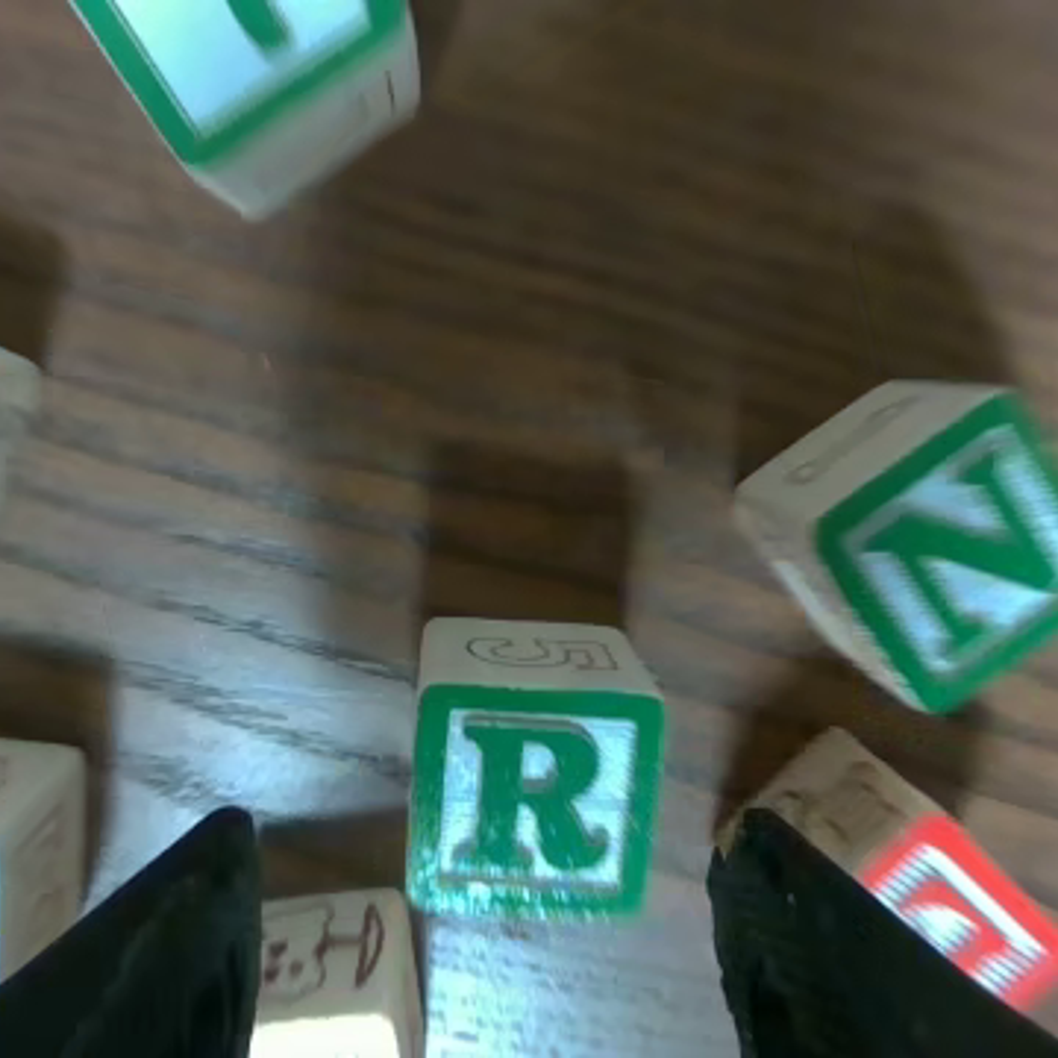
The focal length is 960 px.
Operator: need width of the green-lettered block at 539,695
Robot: 2.9 centimetres
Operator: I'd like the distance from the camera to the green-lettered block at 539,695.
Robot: 11.4 centimetres
